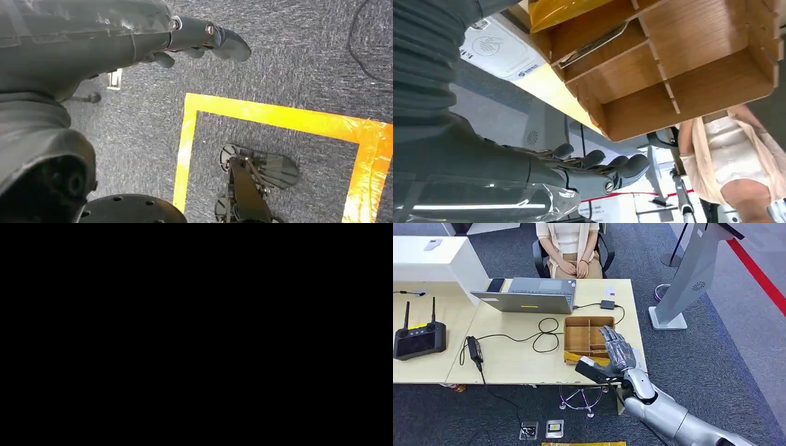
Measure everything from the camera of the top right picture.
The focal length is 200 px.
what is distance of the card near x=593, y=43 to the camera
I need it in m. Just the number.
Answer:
0.187
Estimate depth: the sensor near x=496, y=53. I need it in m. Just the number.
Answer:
0.250
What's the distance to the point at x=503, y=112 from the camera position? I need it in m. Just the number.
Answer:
1.884
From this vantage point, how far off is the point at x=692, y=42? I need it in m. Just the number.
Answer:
0.228
